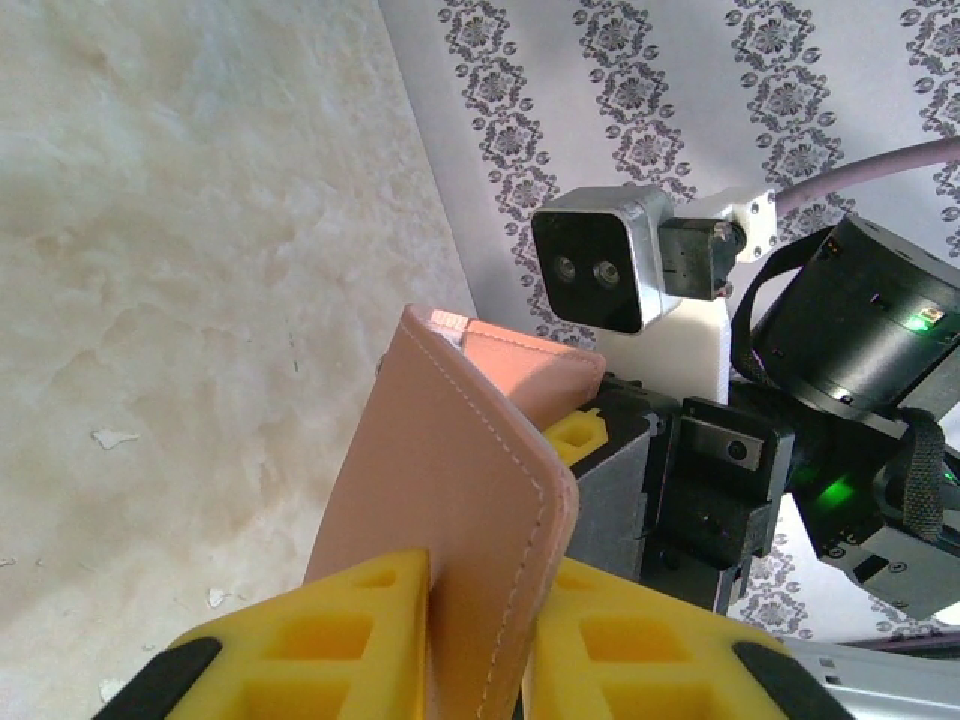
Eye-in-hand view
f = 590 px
The end-effector-frame vertical offset from the gripper line to the card holder at (458, 449) comes out to 2 cm up.
The camera is separated from the card holder at (458, 449) by 9 cm.
